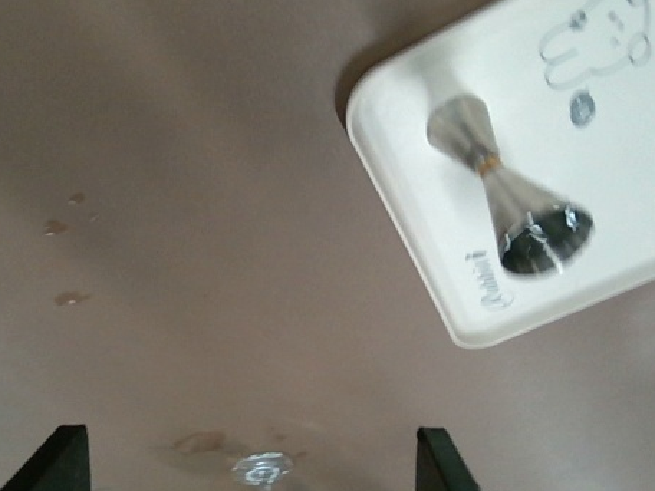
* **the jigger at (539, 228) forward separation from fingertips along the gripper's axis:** 4.5 inches
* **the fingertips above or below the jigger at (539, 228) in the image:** Below
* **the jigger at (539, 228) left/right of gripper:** Right
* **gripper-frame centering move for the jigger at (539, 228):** Right: 5.3 inches / up: 2.5 inches
